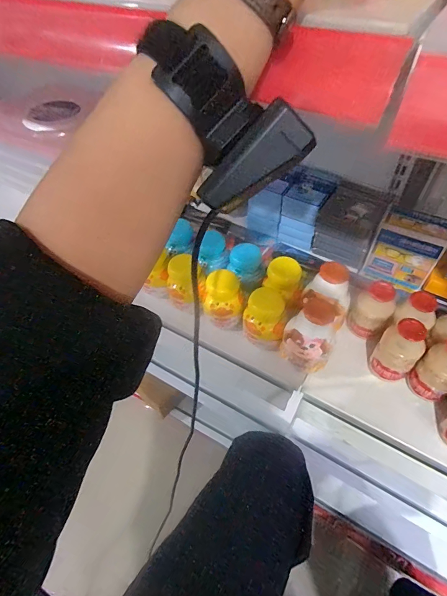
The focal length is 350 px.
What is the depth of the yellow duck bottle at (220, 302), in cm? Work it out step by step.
Edges: (223, 268), (223, 327)
True span ~ 8.0 cm
Apparent span = 327 - 268 = 59 px
Distance from the camera = focal length * true span / apparent span = 350 * 8.0 / 59 = 47.5 cm
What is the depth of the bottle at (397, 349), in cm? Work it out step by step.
Edges: (420, 322), (378, 378)
True span ~ 8.2 cm
Apparent span = sqrt((420 - 378)**2 + (378 - 322)**2) = 70 px
Distance from the camera = focal length * true span / apparent span = 350 * 8.2 / 70 = 41.0 cm
